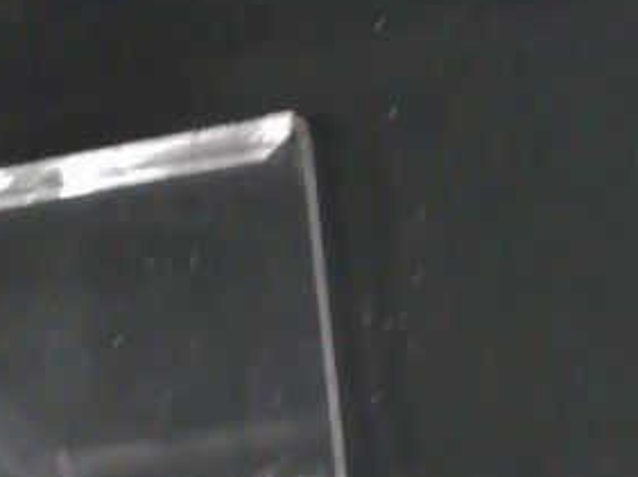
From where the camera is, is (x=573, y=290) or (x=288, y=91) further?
(x=288, y=91)

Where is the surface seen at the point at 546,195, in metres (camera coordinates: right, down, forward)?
(0.052, -0.010, 0.320)

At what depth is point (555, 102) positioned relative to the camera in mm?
330

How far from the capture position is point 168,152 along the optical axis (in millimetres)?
342

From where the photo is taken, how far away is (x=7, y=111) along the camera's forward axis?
0.359 metres

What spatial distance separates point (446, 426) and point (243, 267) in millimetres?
61

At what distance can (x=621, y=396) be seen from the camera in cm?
29.6

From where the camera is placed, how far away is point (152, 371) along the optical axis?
316mm

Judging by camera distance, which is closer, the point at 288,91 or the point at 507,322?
the point at 507,322

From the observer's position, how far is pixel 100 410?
1.030ft

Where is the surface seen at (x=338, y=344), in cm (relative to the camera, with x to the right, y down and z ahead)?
(0.4, 2.4, 31.3)

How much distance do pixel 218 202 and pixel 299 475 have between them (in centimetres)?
7.2

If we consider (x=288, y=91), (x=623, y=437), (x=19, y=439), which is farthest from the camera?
(x=288, y=91)

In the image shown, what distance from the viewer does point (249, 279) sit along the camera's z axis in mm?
322

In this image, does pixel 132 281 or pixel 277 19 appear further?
pixel 277 19

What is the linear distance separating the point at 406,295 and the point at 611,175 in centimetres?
5.5

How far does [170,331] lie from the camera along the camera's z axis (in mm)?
320

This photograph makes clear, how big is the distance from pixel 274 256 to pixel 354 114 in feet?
0.140

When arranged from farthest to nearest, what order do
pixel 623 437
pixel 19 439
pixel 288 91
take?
pixel 288 91 > pixel 19 439 > pixel 623 437

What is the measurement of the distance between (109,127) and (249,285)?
0.204ft

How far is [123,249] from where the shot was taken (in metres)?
0.332

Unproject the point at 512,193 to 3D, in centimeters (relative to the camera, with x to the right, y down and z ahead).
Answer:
(4.5, -1.1, 32.2)
